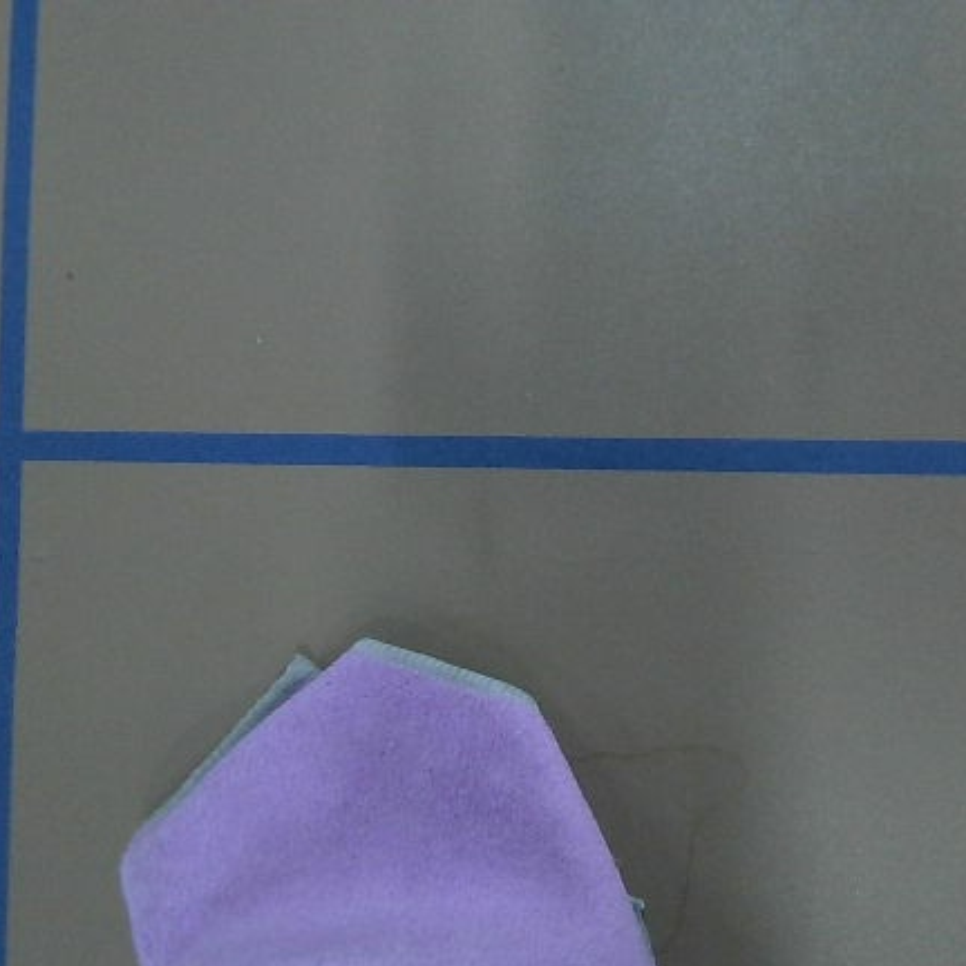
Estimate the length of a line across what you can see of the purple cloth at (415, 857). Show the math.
Real size ≈ 14.7 cm
Opposite edges: (126, 857), (609, 857)
Size in pixels = 609 − 126 = 483 px
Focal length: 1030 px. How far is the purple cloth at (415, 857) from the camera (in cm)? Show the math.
Distance from the camera = focal length × real size / size in pixels = 1030 × 14.7 / 483 = 31.3 cm
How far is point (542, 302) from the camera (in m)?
0.326
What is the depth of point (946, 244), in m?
0.308
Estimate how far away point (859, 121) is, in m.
0.312
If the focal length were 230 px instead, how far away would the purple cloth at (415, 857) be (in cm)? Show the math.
Distance from the camera = focal length × real size / size in pixels = 230 × 14.7 / 483 = 7.0 cm
